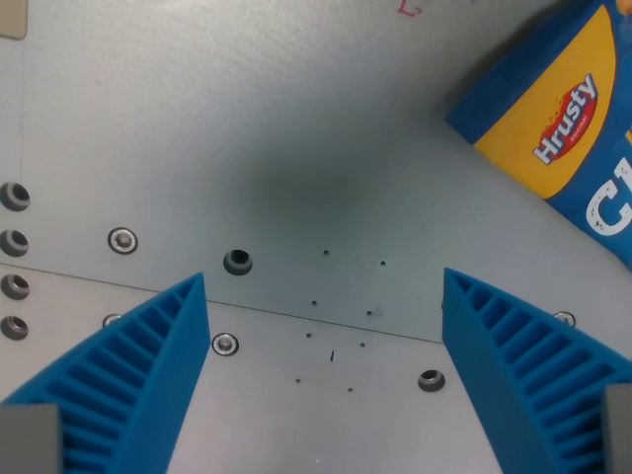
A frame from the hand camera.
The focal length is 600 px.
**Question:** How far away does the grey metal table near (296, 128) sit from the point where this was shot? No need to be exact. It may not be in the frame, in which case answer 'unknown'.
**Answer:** 13 in

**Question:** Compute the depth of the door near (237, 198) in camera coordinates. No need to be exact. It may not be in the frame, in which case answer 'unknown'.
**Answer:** unknown

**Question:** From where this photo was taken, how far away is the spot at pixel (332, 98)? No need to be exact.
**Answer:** 13 in

